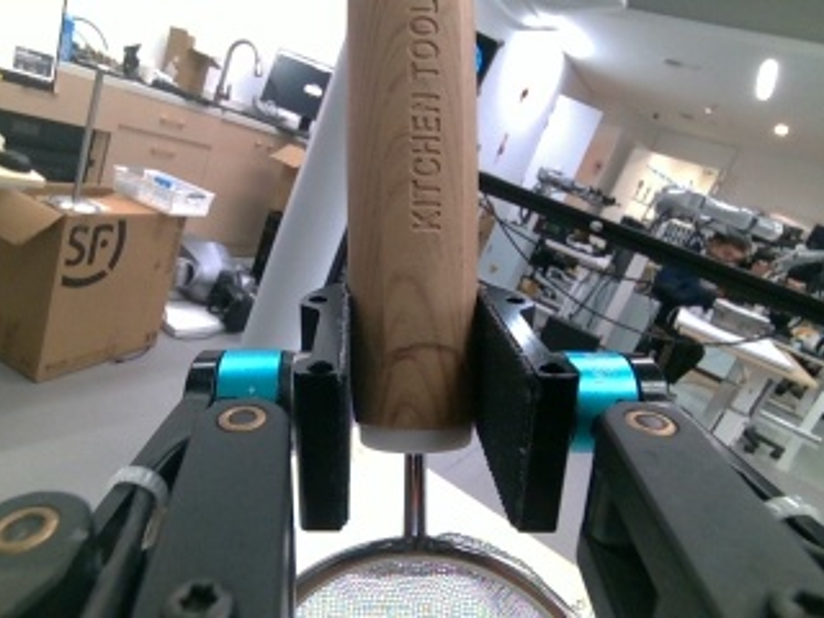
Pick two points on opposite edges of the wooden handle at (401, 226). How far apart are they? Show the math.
Actual size ~ 2.3 cm
Opposite edges: (348, 226), (475, 226)
Size in pixels = 475 - 348 = 127 px
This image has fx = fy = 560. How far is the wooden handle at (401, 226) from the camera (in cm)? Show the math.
Depth = focal length * actual size / size in pixels = 560 * 2.3 / 127 = 10.1 cm
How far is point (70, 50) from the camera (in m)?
2.40
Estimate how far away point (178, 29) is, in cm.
293.6
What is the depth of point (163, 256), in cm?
189.7
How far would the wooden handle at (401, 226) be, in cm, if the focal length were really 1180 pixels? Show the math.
Depth = focal length * actual size / size in pixels = 1180 * 2.3 / 127 = 21.4 cm
